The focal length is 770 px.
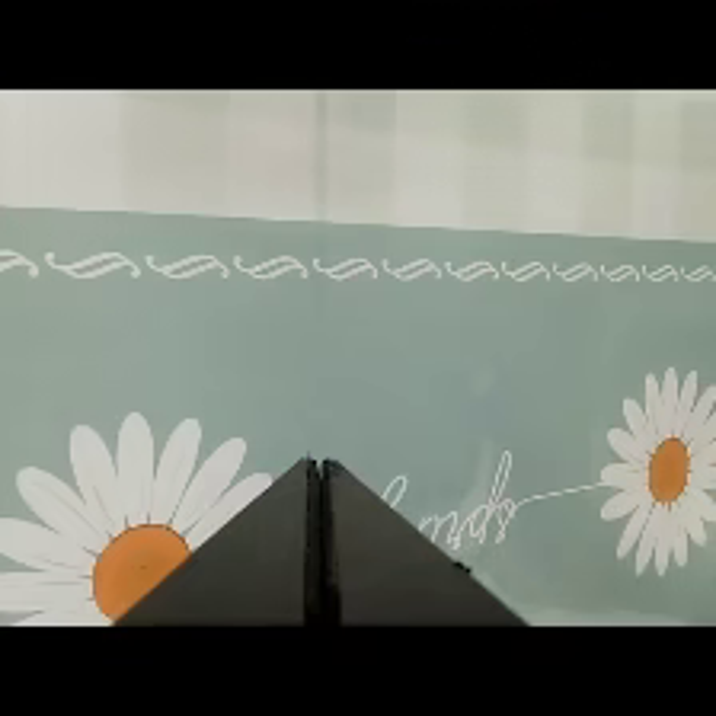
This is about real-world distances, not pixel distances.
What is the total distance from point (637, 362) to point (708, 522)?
0.127 m

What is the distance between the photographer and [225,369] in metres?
0.295

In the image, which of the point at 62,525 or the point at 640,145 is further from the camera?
the point at 640,145

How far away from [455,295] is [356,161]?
0.078 metres

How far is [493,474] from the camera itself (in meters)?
0.374

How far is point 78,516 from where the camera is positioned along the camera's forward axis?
27.0cm

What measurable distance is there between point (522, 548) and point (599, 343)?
0.115m

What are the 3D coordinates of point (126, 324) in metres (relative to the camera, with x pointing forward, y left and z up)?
(0.274, 0.074, 0.016)

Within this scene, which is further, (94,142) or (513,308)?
(513,308)

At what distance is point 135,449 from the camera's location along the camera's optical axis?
0.915 ft

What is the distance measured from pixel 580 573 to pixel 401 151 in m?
0.243

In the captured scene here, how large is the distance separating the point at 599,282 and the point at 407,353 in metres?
0.129

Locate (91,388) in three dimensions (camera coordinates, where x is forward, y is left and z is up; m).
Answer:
(0.269, 0.085, -0.006)

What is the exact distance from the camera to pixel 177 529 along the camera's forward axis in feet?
0.950

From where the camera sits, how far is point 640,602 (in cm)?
44.3

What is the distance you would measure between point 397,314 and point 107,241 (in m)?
0.129

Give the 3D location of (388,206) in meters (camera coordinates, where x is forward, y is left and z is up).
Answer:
(0.329, -0.023, 0.071)

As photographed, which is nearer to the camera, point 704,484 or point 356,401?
point 356,401

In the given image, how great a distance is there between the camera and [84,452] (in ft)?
0.884

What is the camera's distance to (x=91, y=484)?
0.890ft

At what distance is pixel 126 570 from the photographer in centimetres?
28.0
